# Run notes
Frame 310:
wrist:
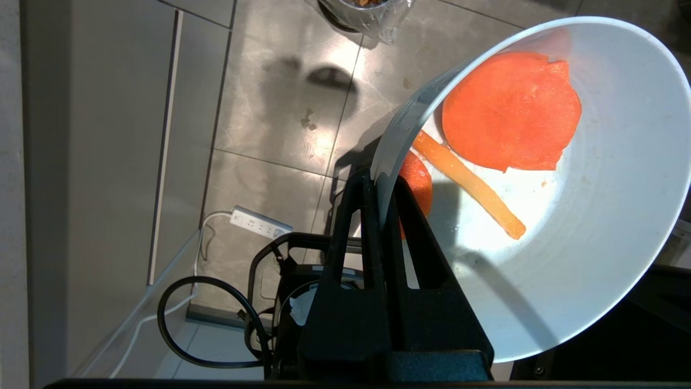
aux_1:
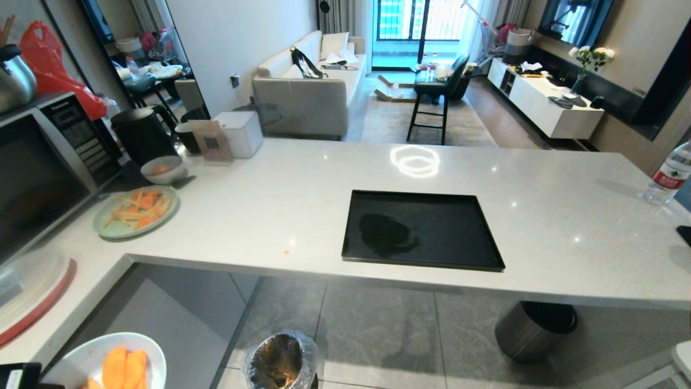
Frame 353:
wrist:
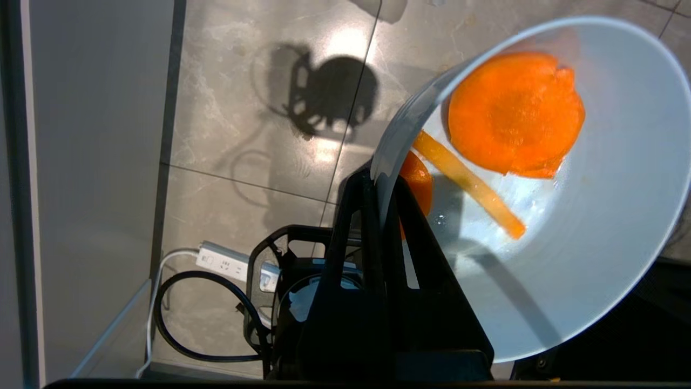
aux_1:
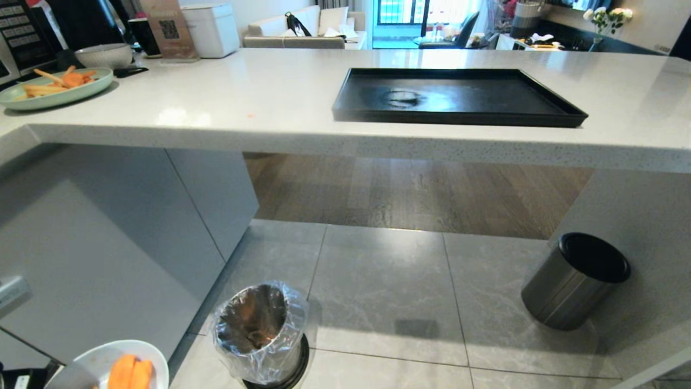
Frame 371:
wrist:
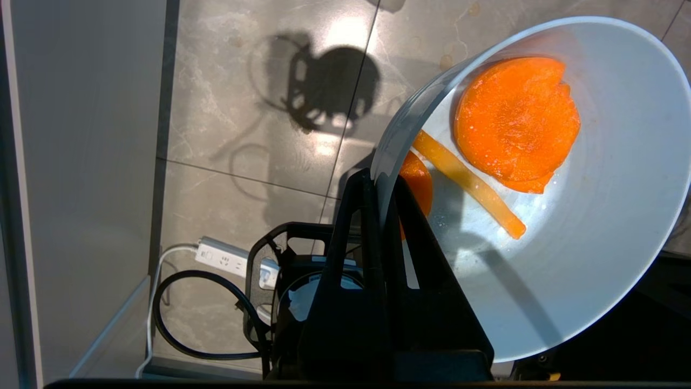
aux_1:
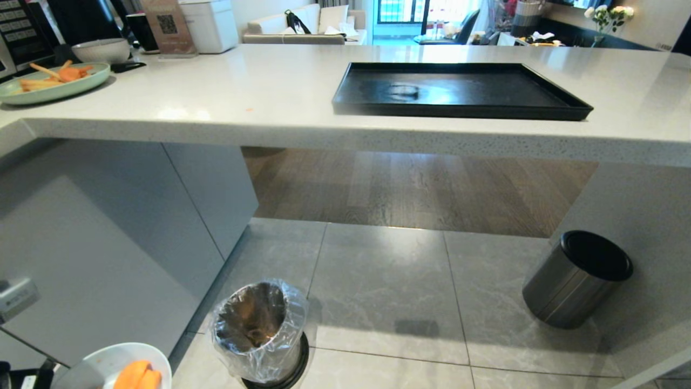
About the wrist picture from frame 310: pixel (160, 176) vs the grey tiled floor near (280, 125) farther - The grey tiled floor near (280, 125).
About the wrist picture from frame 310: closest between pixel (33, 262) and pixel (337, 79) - Pixel (33, 262).
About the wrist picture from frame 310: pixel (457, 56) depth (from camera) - 106.2 centimetres.
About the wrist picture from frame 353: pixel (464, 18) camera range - 72.1 centimetres.
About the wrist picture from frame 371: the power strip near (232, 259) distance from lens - 87.0 centimetres.
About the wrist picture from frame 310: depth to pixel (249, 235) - 124.6 centimetres.
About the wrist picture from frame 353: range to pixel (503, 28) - 73.2 centimetres.
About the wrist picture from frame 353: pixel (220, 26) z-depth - 70.3 centimetres.
